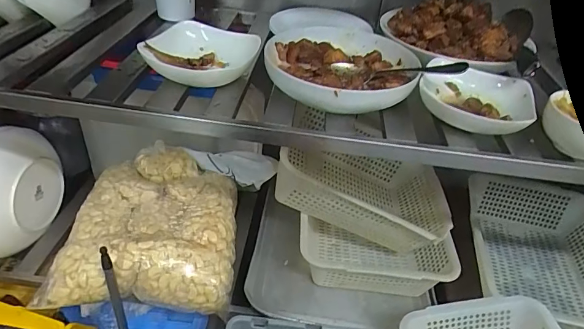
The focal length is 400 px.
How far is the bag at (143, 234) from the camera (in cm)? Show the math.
Edges: (29, 304), (229, 304)
Real size ~ 40.7 cm
Size in the image = 229 - 29 = 200 px
Distance from the camera = focal length * real size / size in the image = 400 * 40.7 / 200 = 81.4 cm
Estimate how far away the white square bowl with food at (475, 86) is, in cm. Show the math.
Edges: (419, 89), (537, 114)
Real size ~ 16.9 cm
Size in the image = sqrt((537 - 419)**2 + (114 - 89)**2) = 121 px
Distance from the camera = focal length * real size / size in the image = 400 * 16.9 / 121 = 55.9 cm
